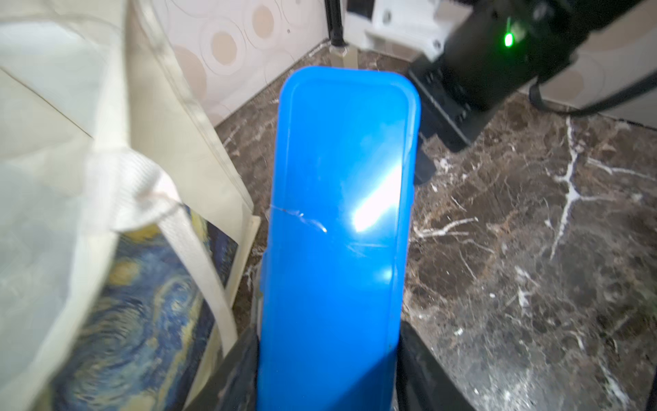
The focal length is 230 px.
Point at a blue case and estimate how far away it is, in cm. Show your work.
Position in the image: (334, 264)
Edge pixels: (268, 236), (406, 250)
Apparent size = √((406 − 268)² + (250 − 236)²) = 139 px
Actual size ≈ 4.7 cm
Depth = focal length × actual size ÷ apparent size = 230 × 4.7 ÷ 139 = 7.8 cm
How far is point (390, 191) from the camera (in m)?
0.076
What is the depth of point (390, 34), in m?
0.177
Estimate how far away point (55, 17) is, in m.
0.149
